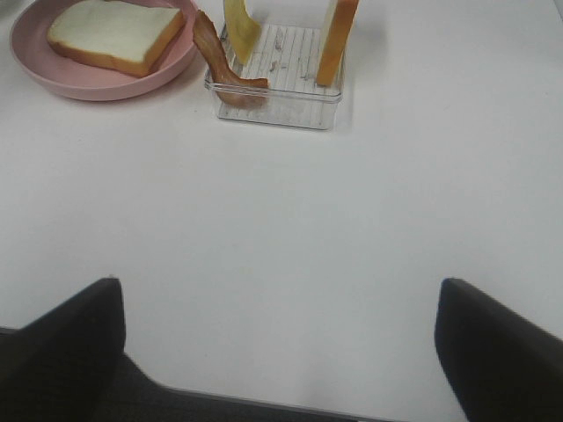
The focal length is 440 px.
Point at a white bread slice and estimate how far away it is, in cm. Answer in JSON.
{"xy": [120, 35], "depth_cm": 47.7}
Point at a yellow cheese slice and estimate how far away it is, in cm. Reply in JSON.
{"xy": [243, 31], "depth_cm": 49.5}
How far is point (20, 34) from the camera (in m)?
0.482
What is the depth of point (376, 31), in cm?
53.9
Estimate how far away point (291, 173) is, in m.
0.409
